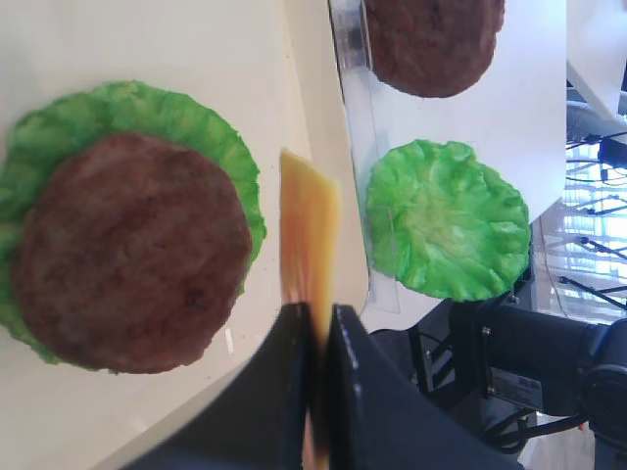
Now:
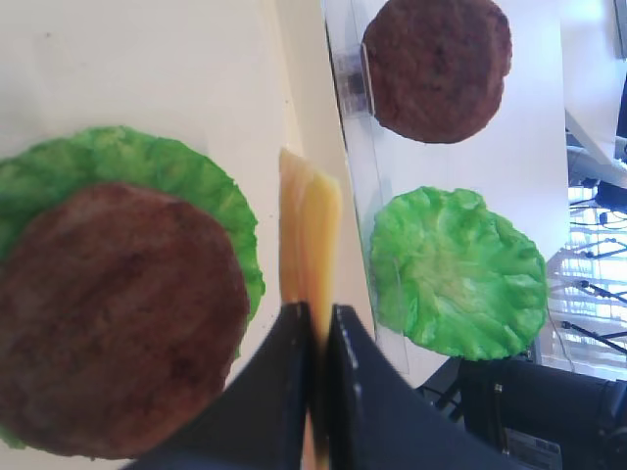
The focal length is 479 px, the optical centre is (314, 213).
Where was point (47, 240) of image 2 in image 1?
[73, 182]
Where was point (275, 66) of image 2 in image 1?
[276, 20]
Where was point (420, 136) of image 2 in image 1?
[416, 90]
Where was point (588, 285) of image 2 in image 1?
[588, 241]
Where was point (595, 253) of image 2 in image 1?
[597, 209]
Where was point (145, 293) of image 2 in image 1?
[159, 231]
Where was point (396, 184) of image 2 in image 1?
[392, 138]
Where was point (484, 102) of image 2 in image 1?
[477, 57]
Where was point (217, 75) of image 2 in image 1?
[221, 30]
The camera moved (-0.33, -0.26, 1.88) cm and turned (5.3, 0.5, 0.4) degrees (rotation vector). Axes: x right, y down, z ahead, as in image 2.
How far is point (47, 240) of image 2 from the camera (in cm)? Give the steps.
Same point in image 1: (73, 182)
Lens distortion: small
With the camera's turn undone = (73, 182) rotated by (-5.3, -0.5, -0.4) degrees = (68, 228)
Disparity in x = 68 - 47 = 21 px
Pixels from centre = 68 - 314 = -246 px
Depth = (focal length * move right - pixels from centre * move ahead) / disparity = (479 * (-0.33) - (-246) * 1.88) / 21 = (-158.07 - (-462.48)) / 21 = 304.41 / 21 = 14.5 cm
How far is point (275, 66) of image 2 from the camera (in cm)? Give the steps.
Same point in image 1: (276, 20)
Lens distortion: small
With the camera's turn undone = (276, 20) rotated by (-5.3, -0.5, -0.4) degrees = (272, 70)
Disparity in y = 70 - 66 = 4 px, too small to triangulate
Estimated depth: about 25.4 cm
